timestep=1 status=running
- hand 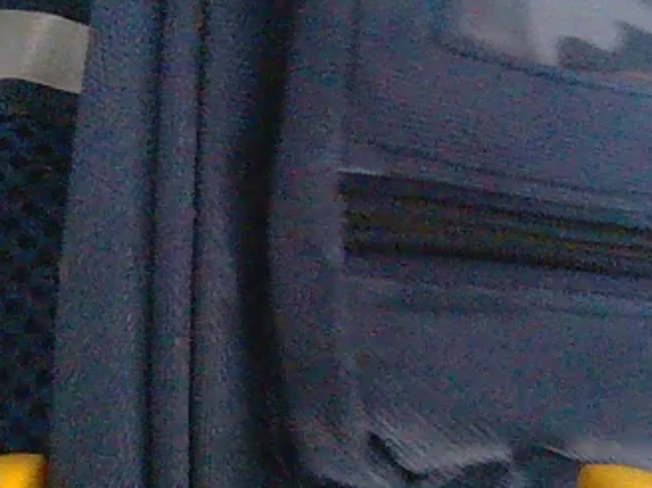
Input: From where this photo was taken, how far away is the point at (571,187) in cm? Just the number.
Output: 10.4
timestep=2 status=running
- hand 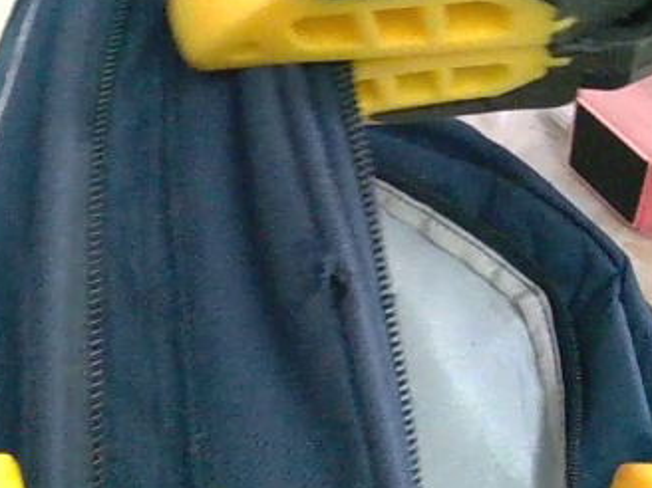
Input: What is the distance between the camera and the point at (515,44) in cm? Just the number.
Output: 12.3
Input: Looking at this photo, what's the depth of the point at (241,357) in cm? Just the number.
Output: 12.3
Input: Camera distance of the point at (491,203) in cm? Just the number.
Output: 27.7
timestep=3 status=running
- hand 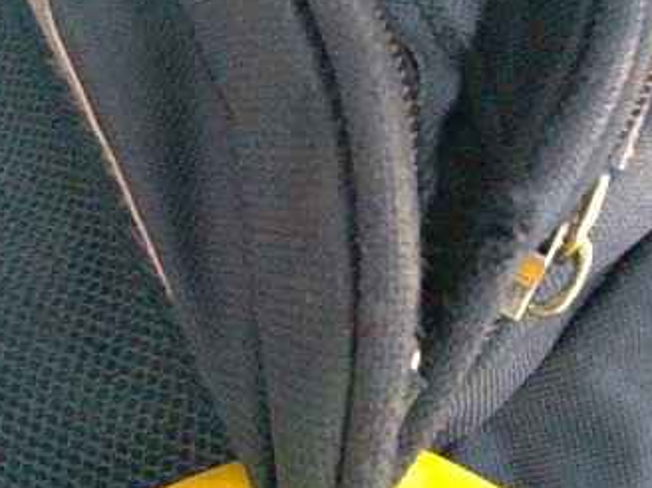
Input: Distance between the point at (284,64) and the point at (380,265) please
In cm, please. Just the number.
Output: 2.6
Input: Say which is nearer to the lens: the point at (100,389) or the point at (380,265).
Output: point at (380,265)
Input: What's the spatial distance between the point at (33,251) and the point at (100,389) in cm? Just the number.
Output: 2.6
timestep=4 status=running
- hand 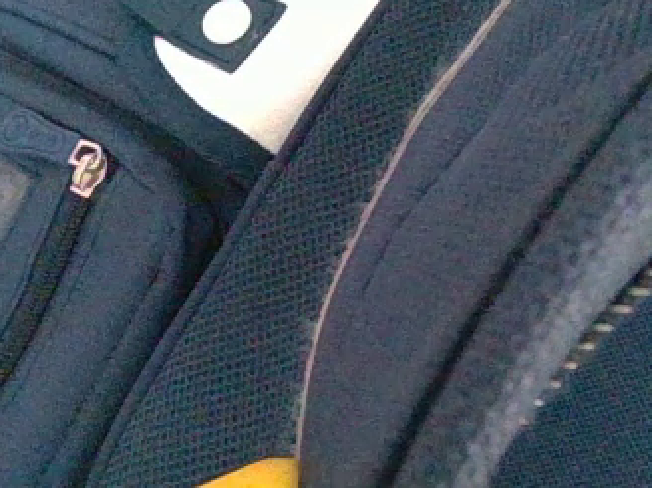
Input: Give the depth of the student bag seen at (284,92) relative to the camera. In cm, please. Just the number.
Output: 19.3
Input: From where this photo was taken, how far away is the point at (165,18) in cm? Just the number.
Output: 20.9
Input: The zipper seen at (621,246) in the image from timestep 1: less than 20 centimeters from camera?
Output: yes
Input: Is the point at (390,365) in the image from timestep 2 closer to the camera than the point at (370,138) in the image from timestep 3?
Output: no
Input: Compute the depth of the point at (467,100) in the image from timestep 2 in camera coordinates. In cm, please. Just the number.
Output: 14.5
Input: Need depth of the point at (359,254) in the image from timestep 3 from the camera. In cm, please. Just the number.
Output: 7.7
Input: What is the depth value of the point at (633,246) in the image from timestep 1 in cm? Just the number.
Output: 11.0
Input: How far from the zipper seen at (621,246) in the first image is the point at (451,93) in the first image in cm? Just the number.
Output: 3.3
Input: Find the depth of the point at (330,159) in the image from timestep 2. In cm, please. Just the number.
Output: 12.5
